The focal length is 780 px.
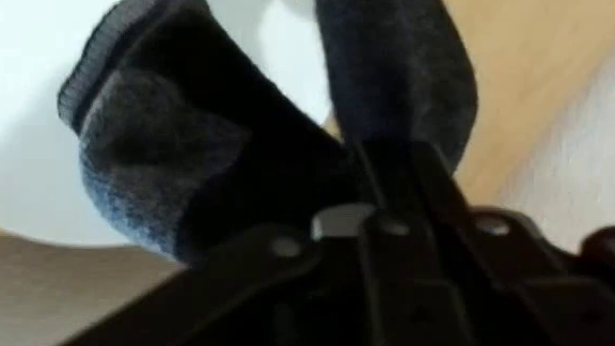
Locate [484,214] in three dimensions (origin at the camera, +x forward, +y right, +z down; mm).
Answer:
(135, 30, 7)

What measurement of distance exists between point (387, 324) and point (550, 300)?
0.073ft

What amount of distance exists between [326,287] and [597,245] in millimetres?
43

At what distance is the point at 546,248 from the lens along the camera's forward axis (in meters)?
0.126

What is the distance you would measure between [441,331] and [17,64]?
388mm

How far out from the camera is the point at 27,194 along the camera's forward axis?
492mm

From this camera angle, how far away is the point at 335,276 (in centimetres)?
12.5

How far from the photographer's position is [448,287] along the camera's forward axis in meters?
0.106

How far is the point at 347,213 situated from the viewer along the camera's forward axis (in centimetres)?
14.7

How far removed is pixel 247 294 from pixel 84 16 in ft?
1.157

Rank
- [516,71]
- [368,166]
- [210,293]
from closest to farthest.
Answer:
[210,293] → [368,166] → [516,71]

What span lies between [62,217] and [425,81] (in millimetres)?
400

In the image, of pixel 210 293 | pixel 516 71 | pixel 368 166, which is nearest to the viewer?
pixel 210 293

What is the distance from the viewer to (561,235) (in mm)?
722

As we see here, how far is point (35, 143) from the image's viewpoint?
47.1cm

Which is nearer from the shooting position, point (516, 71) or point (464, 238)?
point (464, 238)

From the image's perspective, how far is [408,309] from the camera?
3.98 inches

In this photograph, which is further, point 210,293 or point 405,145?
point 405,145

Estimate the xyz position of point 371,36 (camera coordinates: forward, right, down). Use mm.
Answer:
(168, 14, -29)

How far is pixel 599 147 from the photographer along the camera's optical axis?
0.695m

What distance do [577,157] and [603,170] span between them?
28 millimetres

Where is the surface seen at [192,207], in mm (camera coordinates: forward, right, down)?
(172, -25, 7)

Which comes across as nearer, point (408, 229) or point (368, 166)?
point (408, 229)
